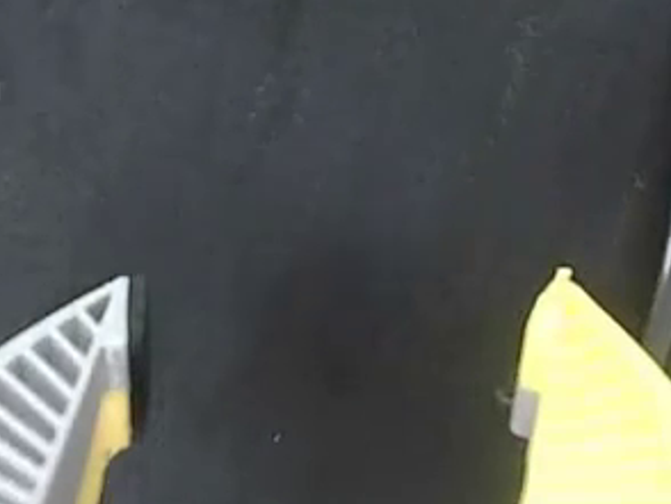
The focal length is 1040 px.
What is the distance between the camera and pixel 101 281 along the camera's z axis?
0.169 m

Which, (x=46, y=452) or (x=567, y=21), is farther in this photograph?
(x=567, y=21)

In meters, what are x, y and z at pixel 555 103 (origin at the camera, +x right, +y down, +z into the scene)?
(0.038, -0.026, 0.187)

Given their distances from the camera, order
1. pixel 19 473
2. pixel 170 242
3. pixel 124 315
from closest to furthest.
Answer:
pixel 19 473
pixel 124 315
pixel 170 242

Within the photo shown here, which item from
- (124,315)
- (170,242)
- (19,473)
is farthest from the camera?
(170,242)

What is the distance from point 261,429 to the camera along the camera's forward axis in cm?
17.5

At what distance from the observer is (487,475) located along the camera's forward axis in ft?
0.604

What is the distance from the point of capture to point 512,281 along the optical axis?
7.28 inches

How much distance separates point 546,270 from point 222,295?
5.6cm

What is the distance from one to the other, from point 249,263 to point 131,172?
0.082 feet

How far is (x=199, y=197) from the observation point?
17.3cm

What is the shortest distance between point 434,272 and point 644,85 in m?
0.051

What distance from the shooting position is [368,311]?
0.588ft

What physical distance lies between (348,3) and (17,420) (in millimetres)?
105

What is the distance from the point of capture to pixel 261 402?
6.90 inches

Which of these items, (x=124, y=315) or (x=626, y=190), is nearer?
(x=124, y=315)

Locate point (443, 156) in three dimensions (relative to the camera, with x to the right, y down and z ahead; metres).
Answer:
(0.019, -0.017, 0.182)

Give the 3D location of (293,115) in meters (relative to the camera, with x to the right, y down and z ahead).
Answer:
(-0.007, -0.023, 0.176)

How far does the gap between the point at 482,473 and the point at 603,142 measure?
0.199ft

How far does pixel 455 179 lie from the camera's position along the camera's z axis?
183 mm

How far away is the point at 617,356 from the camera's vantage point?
11.2 centimetres

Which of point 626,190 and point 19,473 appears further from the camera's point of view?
point 626,190

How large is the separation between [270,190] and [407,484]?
54 millimetres
